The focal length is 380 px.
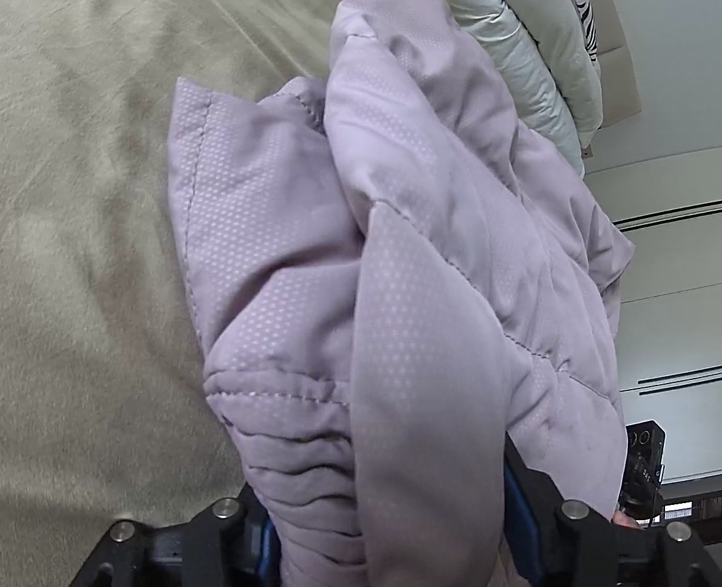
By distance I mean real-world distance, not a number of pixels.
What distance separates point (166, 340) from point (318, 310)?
0.126ft

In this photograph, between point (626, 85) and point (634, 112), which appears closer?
point (626, 85)

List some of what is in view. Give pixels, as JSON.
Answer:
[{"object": "beige bed", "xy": [43, 209]}, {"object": "folded lilac quilted jacket", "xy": [398, 258]}, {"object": "rolled white duvet", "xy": [496, 7]}]

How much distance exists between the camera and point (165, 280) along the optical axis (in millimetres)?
83

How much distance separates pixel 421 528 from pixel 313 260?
61 mm

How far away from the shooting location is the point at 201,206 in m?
0.08

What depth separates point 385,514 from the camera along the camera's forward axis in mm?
62

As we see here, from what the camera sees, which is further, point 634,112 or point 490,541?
point 634,112

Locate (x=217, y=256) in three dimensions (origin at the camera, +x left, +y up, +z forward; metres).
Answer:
(0.031, 0.008, 0.076)

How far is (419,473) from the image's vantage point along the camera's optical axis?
0.211 ft

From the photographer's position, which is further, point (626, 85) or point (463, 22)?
point (626, 85)

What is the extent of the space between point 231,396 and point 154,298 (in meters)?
0.03

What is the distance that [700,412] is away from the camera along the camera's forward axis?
117.8cm

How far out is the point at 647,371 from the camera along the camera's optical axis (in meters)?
1.45

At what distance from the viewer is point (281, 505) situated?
0.217ft

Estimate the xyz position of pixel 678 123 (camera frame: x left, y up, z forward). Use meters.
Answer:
(-1.803, 1.097, 1.451)

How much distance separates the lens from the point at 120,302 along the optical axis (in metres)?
0.07

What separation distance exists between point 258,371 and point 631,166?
2674mm
